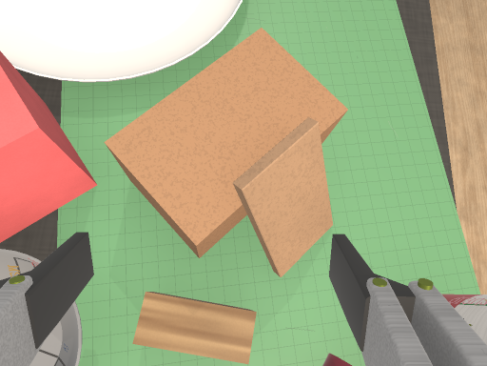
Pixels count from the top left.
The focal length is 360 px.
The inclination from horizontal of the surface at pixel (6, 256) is 69°.
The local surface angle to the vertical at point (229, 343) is 90°.
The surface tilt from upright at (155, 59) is 69°.
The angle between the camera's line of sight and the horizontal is 72°.
